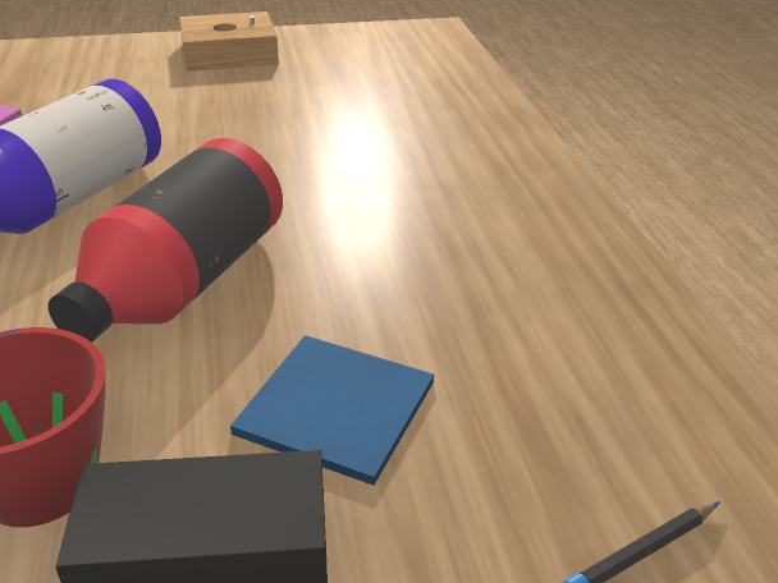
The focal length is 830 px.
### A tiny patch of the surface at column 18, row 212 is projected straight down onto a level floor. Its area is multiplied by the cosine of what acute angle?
79 degrees.

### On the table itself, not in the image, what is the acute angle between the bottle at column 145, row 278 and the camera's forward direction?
23 degrees.

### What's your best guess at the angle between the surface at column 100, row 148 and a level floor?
72 degrees.

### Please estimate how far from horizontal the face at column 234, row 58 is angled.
90 degrees.

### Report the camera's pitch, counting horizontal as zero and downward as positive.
36 degrees.

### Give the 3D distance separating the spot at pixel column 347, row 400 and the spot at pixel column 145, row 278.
12.3 centimetres.

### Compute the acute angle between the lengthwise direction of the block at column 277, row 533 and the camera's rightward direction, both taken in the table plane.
6 degrees.

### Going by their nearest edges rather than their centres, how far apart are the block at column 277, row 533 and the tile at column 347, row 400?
2.0 centimetres.

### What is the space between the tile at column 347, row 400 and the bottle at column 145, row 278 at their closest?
6.4 centimetres.

